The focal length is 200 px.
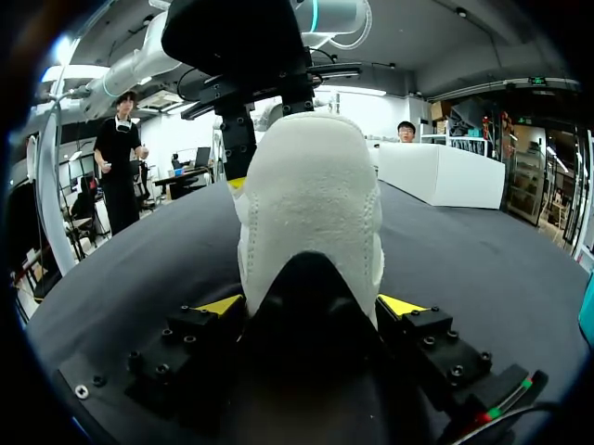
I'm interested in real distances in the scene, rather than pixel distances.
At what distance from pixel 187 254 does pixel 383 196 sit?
0.435 m

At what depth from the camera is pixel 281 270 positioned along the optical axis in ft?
0.244

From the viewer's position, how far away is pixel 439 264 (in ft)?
0.574

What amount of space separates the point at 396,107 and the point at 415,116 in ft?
1.779

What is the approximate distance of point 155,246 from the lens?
0.214 meters

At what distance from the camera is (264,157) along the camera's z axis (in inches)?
3.14

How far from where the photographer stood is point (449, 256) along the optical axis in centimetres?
18.8

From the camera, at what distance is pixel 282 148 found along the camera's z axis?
0.078 m

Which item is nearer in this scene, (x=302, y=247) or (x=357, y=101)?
(x=302, y=247)

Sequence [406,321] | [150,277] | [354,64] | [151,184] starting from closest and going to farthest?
[406,321], [354,64], [150,277], [151,184]

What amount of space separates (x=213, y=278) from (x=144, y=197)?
4.340 m

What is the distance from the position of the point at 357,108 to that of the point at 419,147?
4.656 meters

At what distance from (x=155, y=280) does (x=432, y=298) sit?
25.9 centimetres

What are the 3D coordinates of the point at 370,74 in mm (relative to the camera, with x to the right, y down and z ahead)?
(1475, -3779, 3526)

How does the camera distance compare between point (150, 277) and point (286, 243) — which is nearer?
point (286, 243)

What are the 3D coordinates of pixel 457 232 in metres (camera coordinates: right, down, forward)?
(0.234, 0.007, 0.248)

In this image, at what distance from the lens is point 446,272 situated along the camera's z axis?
161mm

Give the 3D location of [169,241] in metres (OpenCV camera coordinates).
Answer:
(-0.206, 0.020, 0.230)

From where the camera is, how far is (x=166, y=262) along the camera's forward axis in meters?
0.179

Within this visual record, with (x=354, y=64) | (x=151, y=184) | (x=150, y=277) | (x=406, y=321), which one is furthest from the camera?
(x=151, y=184)

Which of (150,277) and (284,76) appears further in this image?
(150,277)

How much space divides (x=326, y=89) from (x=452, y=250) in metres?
5.067

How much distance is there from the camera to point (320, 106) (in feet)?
4.553
